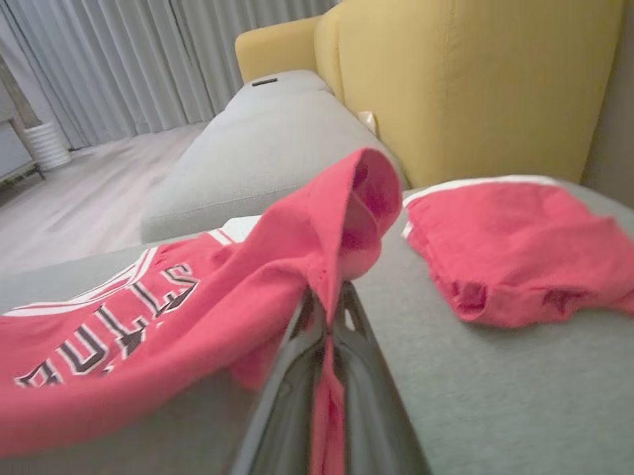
Depth reading at the surface at 47,140? Tell me briefly.
Answer: Roughly 2.859 m.
Going by depth from the camera, is the surface at 312,124 the nearer one relative to the surface at 571,426?
Answer: no
need distance the surface at 96,208 to the surface at 269,54
Tell me briefly.
Answer: About 1.720 m.
Looking at this photo, what's the depth of the surface at 419,182? Tell me briefly.
Answer: Roughly 0.659 m.
Tell me the distance from the camera to the surface at 96,208. Tell me briefly.
Answer: It's roughly 1.816 m from the lens.
